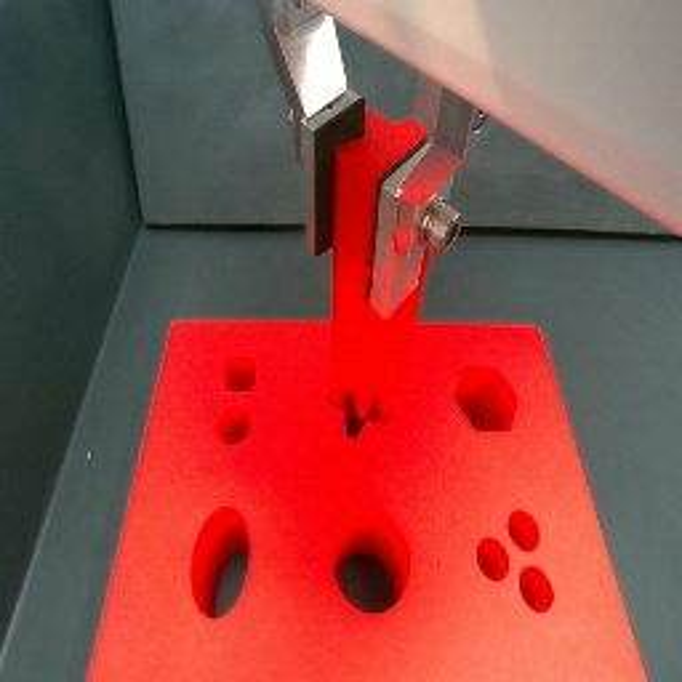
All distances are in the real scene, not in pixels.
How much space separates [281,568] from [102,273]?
230mm

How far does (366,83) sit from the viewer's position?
34.2 centimetres

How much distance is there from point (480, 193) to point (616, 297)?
12.6 centimetres

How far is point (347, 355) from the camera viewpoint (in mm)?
177

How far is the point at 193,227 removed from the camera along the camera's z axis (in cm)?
37.1

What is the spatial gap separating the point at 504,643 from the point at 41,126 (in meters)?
0.346

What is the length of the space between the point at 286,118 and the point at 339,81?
0.784ft

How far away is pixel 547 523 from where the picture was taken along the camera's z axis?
19.8 cm

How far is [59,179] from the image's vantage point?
28.3 cm

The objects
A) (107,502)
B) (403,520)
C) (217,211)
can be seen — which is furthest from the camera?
(217,211)

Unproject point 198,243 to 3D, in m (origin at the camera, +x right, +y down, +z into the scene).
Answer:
(-0.117, -0.065, 0.361)

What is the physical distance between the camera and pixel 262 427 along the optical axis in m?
0.222

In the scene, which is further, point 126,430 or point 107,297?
point 107,297

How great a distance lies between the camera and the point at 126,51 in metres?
0.339

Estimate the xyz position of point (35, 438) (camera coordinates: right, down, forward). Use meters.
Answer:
(-0.177, 0.042, 0.246)

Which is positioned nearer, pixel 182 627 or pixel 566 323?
pixel 182 627

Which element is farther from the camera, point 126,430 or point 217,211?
point 217,211

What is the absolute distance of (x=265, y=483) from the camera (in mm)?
207

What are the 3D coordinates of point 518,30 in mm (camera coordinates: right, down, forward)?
(31, -39, 69)

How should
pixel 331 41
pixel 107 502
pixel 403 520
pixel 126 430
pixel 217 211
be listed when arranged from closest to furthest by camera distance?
pixel 331 41 → pixel 403 520 → pixel 107 502 → pixel 126 430 → pixel 217 211

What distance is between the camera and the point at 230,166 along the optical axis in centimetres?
35.6

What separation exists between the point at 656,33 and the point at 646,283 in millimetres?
357

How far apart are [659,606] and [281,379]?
0.229 m
